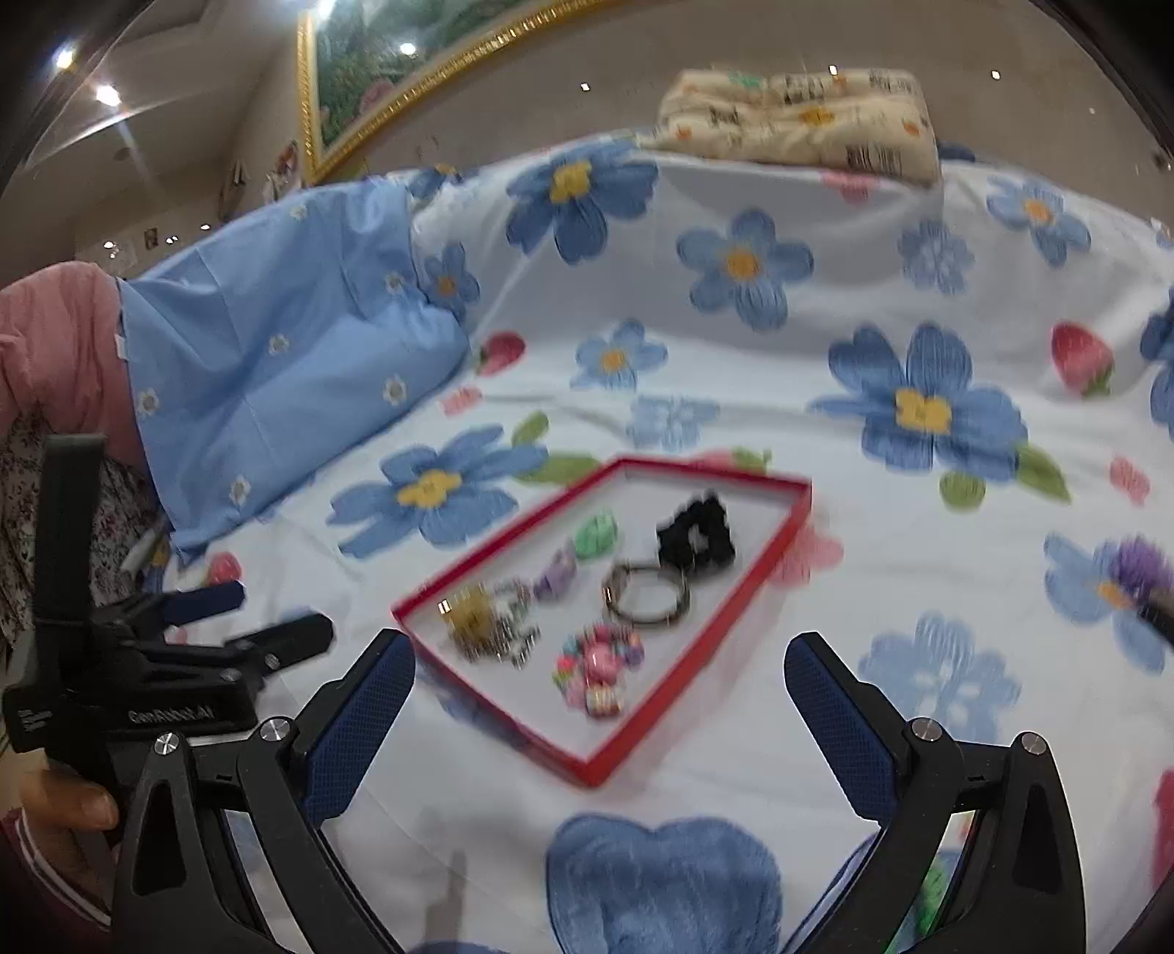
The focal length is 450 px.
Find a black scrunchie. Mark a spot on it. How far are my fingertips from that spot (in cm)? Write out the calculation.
Where the fingertips would meet: pixel (600, 628), depth ≈ 12.9 cm
Black scrunchie: pixel (695, 544), depth ≈ 33.9 cm
Ahead = object depth − fingertip depth = 33.9 − 12.9 = 21.0 cm
Right of the fingertips ≈ 7.4 cm
Down from the fingertips ≈ -0.5 cm
Total distance = √(ahead² + right² + down²) = √(21.0² + 7.4² + (-0.5)²) = 22.3 cm
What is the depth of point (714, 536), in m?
0.327
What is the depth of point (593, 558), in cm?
36.8
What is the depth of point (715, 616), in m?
0.242
